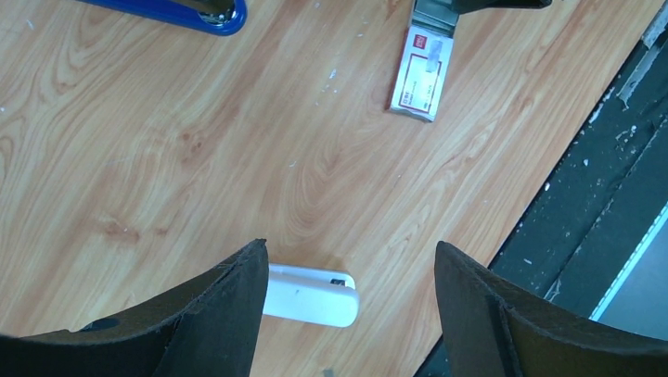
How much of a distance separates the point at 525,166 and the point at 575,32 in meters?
0.125

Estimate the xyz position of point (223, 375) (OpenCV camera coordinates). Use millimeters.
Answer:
(-27, 45, 96)

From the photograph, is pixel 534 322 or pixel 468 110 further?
pixel 468 110

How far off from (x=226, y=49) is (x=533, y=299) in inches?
11.49

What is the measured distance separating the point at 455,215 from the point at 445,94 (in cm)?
10.5

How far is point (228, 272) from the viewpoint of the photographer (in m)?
0.108

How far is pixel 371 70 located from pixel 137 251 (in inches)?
9.37

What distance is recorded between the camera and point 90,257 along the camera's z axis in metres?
0.322

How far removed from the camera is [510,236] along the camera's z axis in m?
0.362

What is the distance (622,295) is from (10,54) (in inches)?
22.07

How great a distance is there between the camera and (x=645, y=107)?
0.358 m

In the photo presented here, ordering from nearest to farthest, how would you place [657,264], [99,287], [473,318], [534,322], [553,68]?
[534,322], [473,318], [99,287], [553,68], [657,264]

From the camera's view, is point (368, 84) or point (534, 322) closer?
point (534, 322)

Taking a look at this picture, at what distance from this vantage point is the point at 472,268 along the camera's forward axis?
112mm

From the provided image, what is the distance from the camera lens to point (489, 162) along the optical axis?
350 mm

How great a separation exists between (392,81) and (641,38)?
238 mm

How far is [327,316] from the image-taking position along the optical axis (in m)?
0.294

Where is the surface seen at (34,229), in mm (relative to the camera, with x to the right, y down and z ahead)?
(-229, 31, 315)

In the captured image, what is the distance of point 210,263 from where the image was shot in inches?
13.10

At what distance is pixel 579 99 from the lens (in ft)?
1.158

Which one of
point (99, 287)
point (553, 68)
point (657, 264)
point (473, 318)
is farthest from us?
point (657, 264)

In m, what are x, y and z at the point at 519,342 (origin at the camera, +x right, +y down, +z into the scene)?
(0.035, 0.029, 0.073)

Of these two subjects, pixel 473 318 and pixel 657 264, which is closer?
pixel 473 318
